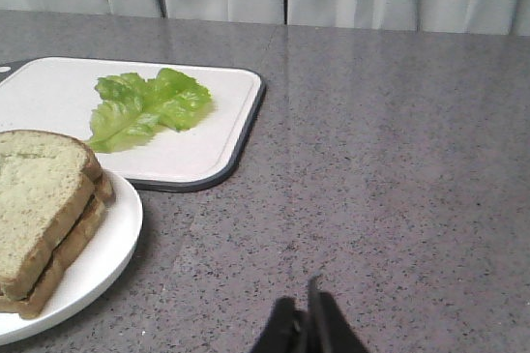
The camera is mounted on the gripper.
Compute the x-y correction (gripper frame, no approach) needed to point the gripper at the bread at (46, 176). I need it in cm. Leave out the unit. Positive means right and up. (-18.2, -3.2)
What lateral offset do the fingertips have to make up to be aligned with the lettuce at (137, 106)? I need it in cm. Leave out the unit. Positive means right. -17.0
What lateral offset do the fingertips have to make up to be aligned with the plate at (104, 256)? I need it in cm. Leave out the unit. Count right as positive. -14.5
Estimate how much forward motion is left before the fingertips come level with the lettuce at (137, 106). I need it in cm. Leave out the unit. 39.6
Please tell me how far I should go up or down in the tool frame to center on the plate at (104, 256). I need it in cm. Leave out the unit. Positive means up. -8.9
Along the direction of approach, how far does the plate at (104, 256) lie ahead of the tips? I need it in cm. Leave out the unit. 21.4
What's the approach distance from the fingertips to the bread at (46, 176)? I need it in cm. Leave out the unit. 22.6
